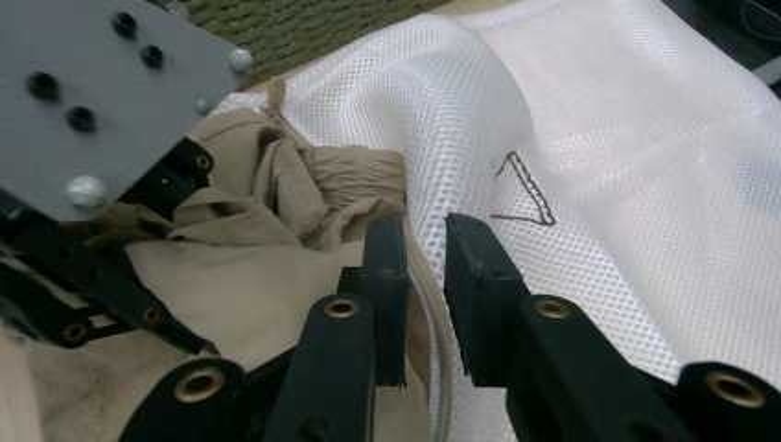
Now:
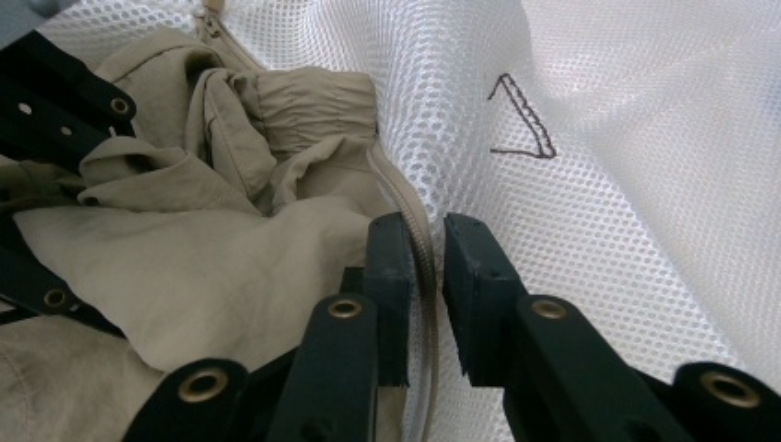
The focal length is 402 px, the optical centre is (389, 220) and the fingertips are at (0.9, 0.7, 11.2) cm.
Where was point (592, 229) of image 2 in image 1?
[585, 288]
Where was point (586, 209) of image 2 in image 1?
[580, 270]
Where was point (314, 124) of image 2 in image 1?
[355, 187]
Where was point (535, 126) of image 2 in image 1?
[537, 197]
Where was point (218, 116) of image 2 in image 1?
[285, 171]
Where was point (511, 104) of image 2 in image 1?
[517, 177]
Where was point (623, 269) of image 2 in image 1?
[612, 324]
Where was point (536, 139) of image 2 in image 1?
[539, 208]
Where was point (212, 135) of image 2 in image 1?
[279, 186]
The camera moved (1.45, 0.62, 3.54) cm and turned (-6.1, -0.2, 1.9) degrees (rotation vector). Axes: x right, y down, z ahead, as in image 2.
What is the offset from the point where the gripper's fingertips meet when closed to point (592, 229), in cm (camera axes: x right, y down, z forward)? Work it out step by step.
In image 1: (585, 288)
Lens distortion: small
With the camera's turn undone = (585, 288) rotated by (6.1, 0.2, -1.9) degrees = (586, 238)
Shift in y = 238 - 229 = 9 px, too small to triangulate
Estimated depth: about 19.2 cm
Right of the camera = (x - centre x) * depth / focal length = (592 - 389) * 19.2 / 402 = 9.7 cm
Down from the camera = (y - centre y) * depth / focal length = (229 - 220) * 19.2 / 402 = 0.4 cm
Offset = (right, down, depth) - fingertips = (9.7, 0.4, 19.2) - (0.9, 0.7, 11.2) = (8.8, -0.3, 8.0) cm
Would closing now pinch that exact spot? no
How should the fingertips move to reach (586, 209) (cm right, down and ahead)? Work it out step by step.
In image 1: (580, 270)
Lens distortion: small
With the camera's turn undone = (580, 270) rotated by (6.1, 0.2, -1.9) degrees = (581, 221)
Shift in y = 221 - 209 = 12 px
Pixels from centre = 221 - 220 = 1 px
Depth = (focal length * move down - pixels from centre * move ahead) / shift = (402 * 0.62 - 1 * 3.54) / 12 = (249.24 - 3.54) / 12 = 245.7 / 12 = 20.5 cm
Right of the camera = (x - centre x) * depth / focal length = (586 - 389) * 20.5 / 402 = 10.0 cm
Down from the camera = (y - centre y) * depth / focal length = (209 - 220) * 20.5 / 402 = -0.6 cm
Offset = (right, down, depth) - fingertips = (10.0, -0.6, 20.5) - (0.9, 0.7, 11.2) = (9.1, -1.3, 9.3) cm
Would closing now pinch that exact spot? no
